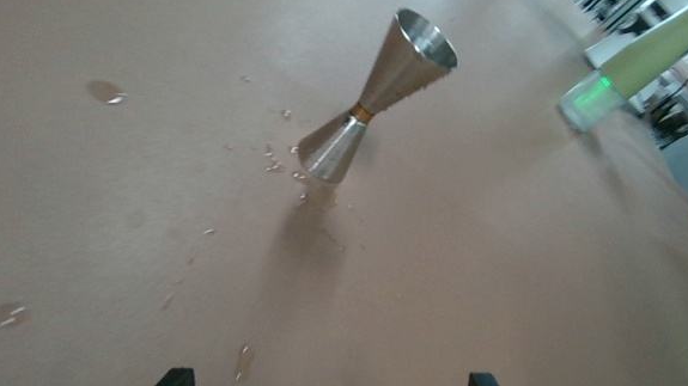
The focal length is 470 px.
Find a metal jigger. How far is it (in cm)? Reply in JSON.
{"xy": [414, 56], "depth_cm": 25.6}
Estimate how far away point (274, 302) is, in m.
0.26
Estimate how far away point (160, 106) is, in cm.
28.0
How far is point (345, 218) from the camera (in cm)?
32.6
